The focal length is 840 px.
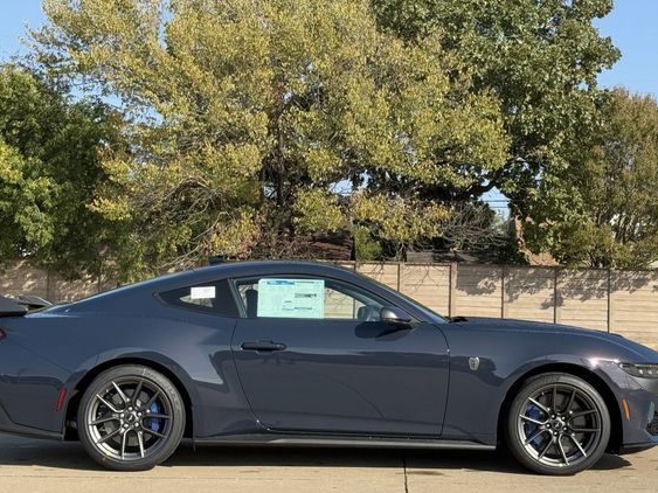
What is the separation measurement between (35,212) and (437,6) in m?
9.78

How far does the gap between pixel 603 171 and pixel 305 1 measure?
7580 mm

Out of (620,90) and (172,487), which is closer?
(172,487)

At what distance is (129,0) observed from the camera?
1682cm

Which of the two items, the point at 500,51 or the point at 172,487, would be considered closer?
the point at 172,487

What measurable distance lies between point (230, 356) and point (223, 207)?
11226 mm

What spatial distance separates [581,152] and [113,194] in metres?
10.2

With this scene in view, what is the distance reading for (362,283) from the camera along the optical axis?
244 inches

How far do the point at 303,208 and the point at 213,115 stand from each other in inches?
96.6

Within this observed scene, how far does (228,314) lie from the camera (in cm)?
612

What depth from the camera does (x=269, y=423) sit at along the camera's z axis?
595 centimetres

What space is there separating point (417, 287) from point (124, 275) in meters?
6.47

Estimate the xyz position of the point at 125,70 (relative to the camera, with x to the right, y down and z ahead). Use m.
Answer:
(-3.91, -3.38, 16.20)

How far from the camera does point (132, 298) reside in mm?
6201

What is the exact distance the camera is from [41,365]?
19.5 feet

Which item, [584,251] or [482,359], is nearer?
[482,359]

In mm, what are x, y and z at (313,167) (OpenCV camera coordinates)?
(-283, -1467, 15688)

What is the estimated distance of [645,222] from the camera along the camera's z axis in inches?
741

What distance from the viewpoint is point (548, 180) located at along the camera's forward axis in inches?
736

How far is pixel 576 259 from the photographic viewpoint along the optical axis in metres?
19.4

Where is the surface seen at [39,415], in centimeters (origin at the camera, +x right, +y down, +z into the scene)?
(-205, 120, 595)
